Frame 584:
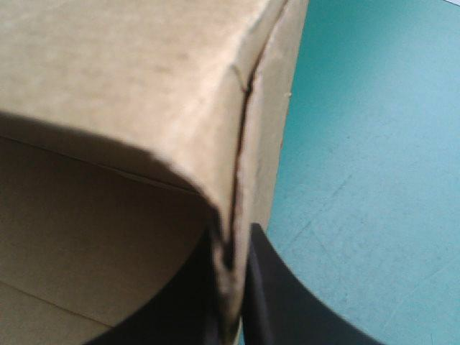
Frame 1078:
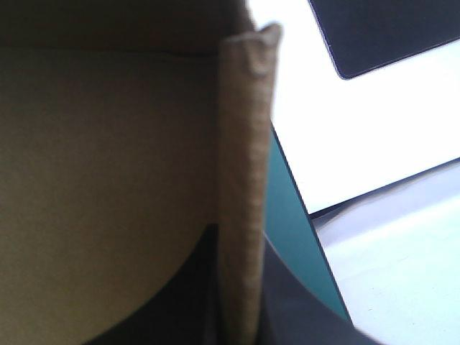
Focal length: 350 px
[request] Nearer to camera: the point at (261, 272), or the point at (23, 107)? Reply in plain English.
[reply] The point at (261, 272) is the nearer one.
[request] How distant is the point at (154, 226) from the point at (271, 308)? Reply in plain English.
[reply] About 105 millimetres apart.
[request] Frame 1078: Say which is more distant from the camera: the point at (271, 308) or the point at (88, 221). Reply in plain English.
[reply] I think the point at (88, 221).
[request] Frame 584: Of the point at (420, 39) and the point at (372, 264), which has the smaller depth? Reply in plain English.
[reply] The point at (372, 264), I think.
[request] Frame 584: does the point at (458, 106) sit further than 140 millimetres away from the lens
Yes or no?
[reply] Yes
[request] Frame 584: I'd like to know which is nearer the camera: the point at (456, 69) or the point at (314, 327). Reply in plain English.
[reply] It's the point at (314, 327).
